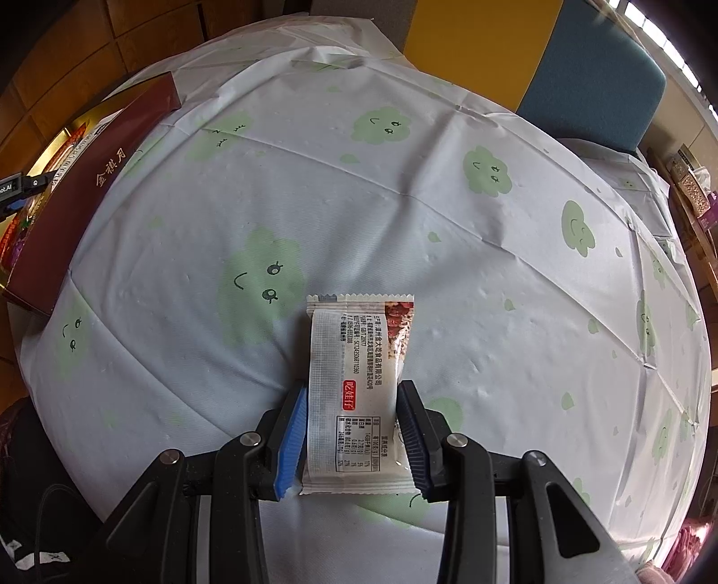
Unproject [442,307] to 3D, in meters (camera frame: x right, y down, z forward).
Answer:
(0.048, -0.003, 0.141)

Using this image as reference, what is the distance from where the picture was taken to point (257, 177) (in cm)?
16.0

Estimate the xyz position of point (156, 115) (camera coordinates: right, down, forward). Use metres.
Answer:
(-0.199, -0.200, 0.170)

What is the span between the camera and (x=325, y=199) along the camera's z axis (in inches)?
6.20

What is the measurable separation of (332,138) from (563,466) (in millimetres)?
276

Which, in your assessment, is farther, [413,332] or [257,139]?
[257,139]

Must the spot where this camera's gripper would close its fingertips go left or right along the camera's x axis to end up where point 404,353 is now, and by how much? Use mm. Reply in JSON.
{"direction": "right", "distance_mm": 22}

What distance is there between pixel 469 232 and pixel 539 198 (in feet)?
0.325

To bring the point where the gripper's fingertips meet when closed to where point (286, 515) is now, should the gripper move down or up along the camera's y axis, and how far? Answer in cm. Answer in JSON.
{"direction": "down", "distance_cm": 5.6}

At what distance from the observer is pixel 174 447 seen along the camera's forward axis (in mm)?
103

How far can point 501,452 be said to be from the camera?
116mm

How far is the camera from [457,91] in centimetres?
22.8

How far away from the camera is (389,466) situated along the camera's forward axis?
104mm

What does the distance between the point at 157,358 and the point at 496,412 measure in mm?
180

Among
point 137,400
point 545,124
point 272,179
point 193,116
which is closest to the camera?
point 137,400

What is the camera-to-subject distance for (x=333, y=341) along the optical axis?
117mm

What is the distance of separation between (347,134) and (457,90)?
7.36 inches

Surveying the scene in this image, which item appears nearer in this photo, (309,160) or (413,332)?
(413,332)

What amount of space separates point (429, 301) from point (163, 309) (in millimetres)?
145

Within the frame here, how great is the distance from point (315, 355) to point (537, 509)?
10.0cm

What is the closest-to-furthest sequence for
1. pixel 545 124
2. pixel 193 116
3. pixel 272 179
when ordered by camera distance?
pixel 272 179 < pixel 193 116 < pixel 545 124

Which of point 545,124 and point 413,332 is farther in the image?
point 545,124

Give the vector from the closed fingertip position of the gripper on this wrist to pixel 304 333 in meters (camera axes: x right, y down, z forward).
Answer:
(-0.024, -0.027, 0.000)

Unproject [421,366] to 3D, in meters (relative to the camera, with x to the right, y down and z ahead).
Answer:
(0.033, 0.026, 0.129)

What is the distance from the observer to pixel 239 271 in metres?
0.137

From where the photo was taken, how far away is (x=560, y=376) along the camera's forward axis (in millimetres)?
132

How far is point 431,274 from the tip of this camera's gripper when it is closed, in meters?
0.074
